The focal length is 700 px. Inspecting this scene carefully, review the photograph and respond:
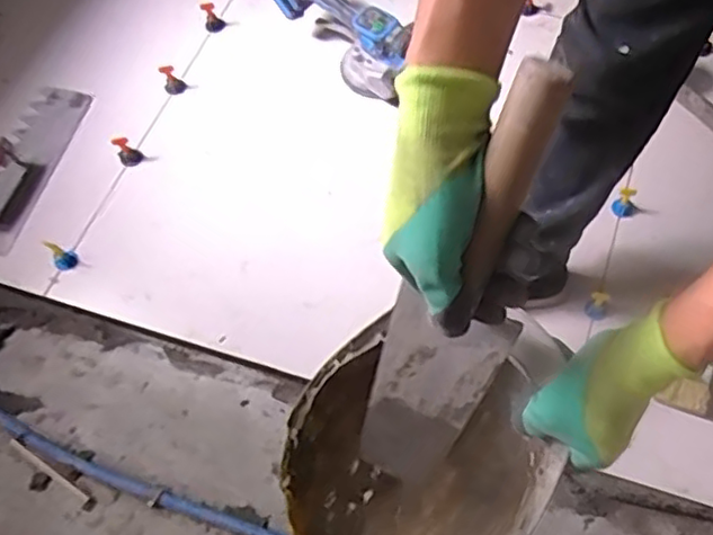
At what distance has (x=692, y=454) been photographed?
0.875m

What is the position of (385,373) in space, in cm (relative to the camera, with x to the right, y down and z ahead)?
(2.5, 8.4, 55.6)

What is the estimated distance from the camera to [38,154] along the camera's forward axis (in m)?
1.229

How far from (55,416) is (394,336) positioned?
698 millimetres

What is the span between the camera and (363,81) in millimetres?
1167

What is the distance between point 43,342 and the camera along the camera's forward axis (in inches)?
43.53

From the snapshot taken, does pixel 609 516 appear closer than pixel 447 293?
No

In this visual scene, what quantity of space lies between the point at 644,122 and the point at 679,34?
119mm

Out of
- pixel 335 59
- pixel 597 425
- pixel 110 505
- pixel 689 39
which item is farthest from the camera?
pixel 335 59

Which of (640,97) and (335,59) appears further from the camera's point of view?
(335,59)

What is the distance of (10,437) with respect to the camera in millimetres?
1041

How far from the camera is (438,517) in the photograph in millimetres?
622

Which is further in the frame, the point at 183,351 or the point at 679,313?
the point at 183,351

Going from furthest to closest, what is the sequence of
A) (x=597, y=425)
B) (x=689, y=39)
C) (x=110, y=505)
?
(x=110, y=505)
(x=689, y=39)
(x=597, y=425)

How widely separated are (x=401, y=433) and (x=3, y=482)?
0.694m

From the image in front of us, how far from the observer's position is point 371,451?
1.885 feet

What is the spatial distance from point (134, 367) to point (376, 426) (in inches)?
23.88

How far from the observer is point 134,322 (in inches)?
43.32

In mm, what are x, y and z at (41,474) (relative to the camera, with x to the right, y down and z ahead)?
(-420, 283, 1012)

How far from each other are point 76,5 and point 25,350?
0.684 metres

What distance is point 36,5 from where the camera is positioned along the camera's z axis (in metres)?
1.418

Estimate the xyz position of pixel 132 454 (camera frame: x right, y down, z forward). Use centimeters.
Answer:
(-30.2, 25.9, 101.0)

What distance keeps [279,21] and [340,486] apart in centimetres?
91.8
